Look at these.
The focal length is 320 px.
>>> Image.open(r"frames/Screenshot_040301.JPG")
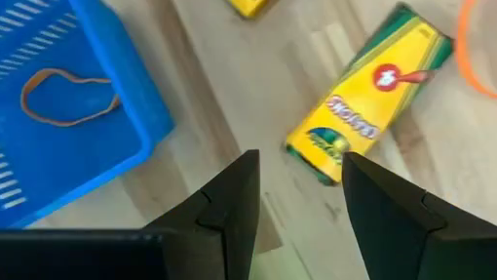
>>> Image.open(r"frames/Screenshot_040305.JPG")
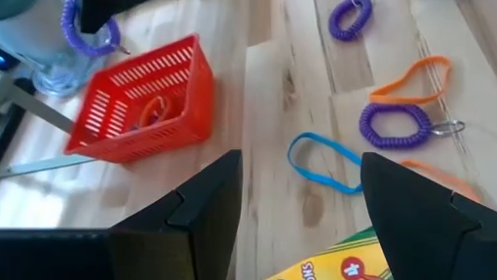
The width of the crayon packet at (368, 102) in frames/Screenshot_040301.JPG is 4 cm.
